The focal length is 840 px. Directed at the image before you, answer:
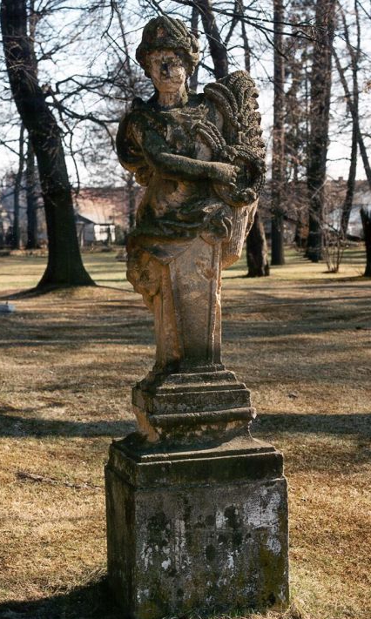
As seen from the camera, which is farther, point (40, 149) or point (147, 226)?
point (40, 149)

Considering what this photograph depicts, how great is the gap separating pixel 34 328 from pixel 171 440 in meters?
10.2

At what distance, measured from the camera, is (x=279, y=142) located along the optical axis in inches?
881

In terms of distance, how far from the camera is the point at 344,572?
501 cm

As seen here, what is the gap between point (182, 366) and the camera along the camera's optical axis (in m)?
4.28

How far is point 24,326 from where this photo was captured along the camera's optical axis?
1440 cm

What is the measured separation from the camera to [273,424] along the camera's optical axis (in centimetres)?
846

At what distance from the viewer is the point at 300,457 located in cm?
744

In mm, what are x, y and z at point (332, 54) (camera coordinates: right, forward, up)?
(3706, 21372, 6443)

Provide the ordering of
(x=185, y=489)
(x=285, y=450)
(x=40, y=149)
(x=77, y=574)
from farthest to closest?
(x=40, y=149) > (x=285, y=450) > (x=77, y=574) > (x=185, y=489)

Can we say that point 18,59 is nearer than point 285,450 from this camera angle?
No

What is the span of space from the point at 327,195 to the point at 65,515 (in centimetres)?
2191

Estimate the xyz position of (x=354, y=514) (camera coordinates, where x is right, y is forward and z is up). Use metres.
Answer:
(1.22, 6.07, -1.48)

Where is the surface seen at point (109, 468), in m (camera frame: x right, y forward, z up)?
(-0.41, 4.52, -0.86)

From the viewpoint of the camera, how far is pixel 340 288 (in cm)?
2032

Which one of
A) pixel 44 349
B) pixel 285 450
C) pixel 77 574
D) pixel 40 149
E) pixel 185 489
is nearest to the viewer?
pixel 185 489

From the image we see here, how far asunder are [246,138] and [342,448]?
164 inches

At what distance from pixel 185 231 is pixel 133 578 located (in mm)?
1706

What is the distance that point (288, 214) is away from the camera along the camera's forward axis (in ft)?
81.1

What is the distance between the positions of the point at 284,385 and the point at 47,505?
4598 mm

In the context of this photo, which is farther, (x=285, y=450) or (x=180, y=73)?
(x=285, y=450)

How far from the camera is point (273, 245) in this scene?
3120 cm

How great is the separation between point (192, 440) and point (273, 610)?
0.97 metres
